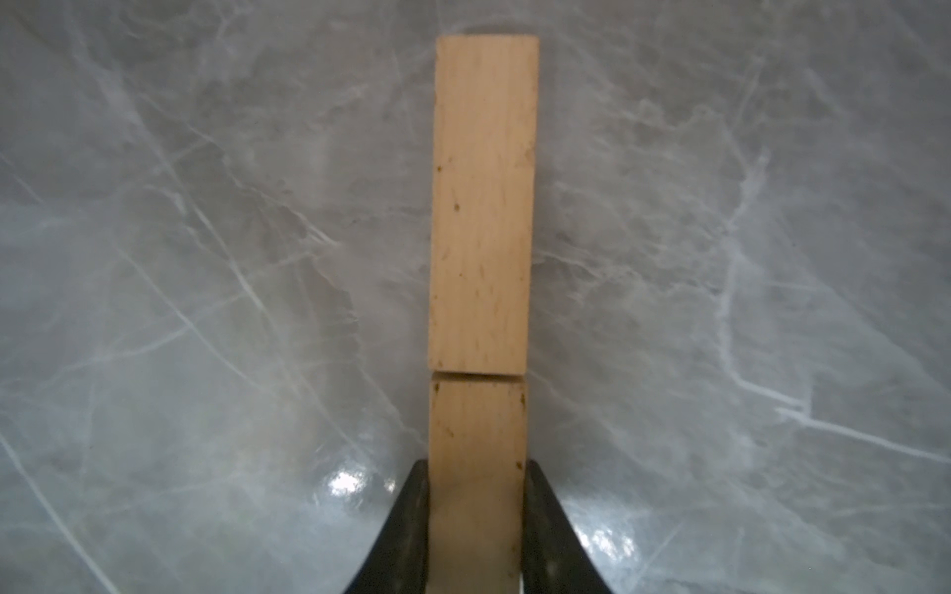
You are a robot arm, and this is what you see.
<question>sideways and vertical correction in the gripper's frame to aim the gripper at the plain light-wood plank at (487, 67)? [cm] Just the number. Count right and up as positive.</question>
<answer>[0.3, 9.7]</answer>
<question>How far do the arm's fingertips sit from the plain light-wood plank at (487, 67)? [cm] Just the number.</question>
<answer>10.1</answer>
